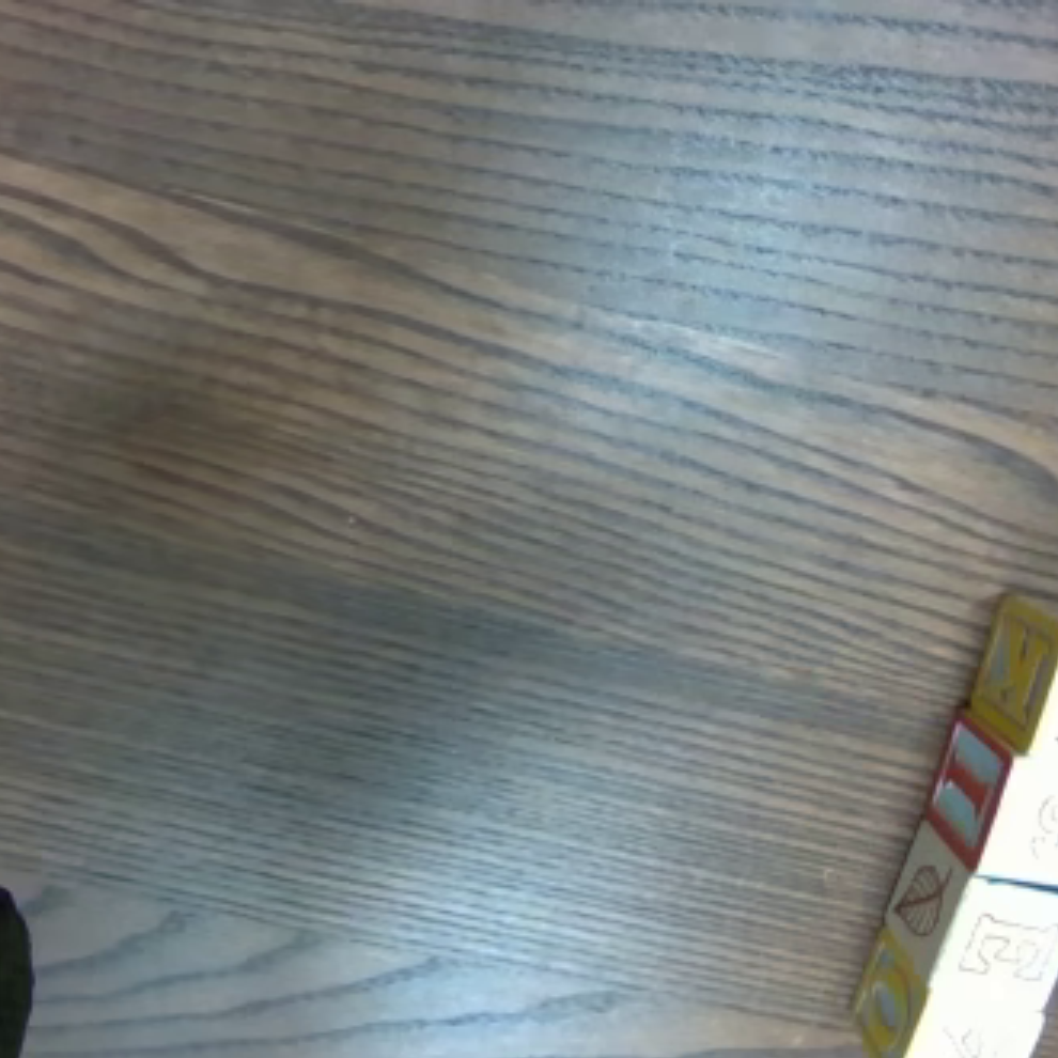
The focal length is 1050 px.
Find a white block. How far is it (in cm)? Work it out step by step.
Position in the image: (985, 931)
Endpoints: (945, 992), (999, 883)
Span in pixels = √((999 - 945)² + (992 - 883)²) = 122 px
Actual span ≈ 2.9 cm
Distance from the camera = focal length × actual span / span in pixels = 1050 × 2.9 / 122 = 25.0 cm
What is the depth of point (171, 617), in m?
0.234
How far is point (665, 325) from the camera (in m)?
0.226
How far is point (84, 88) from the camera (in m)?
0.206
